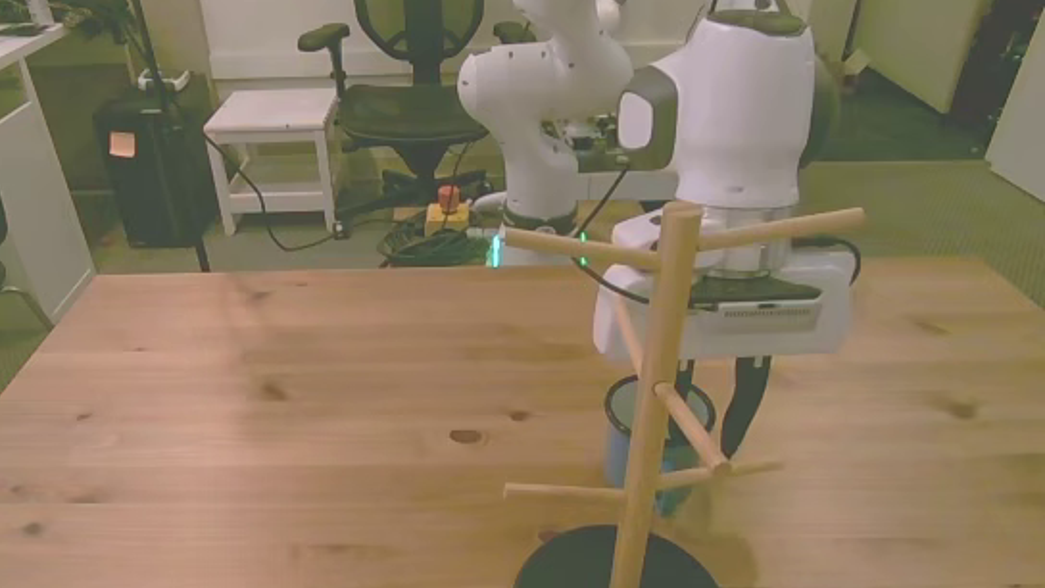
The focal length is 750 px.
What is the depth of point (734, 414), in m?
0.620
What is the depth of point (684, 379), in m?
0.605
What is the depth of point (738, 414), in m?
0.618
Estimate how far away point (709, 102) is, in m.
0.525
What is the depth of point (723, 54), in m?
0.514
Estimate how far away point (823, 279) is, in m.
0.577
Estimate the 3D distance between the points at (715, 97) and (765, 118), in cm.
3.6
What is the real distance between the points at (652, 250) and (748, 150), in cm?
9.2
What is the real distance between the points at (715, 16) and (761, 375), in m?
0.278
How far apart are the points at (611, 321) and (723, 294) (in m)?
0.089
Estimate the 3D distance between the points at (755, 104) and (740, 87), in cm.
1.6
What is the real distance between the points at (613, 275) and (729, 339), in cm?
10.5
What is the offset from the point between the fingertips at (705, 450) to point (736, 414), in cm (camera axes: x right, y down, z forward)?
1.7, -3.4, -2.2
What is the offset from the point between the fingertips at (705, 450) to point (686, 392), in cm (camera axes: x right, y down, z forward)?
-2.7, -5.2, -3.1
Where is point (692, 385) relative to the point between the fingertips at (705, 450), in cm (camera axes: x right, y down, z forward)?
-2.3, -5.8, -3.2
